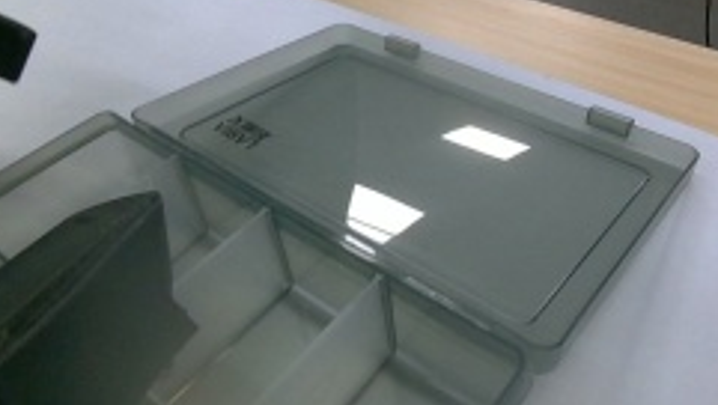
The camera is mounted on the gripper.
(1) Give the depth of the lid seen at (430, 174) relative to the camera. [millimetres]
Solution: 274 mm
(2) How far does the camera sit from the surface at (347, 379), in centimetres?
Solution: 19.6 cm
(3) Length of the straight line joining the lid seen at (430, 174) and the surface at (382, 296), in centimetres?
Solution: 9.5 cm
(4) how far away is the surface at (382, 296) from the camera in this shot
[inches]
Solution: 7.5 in
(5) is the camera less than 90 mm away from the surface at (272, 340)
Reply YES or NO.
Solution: NO
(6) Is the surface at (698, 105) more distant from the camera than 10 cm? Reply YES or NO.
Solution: YES
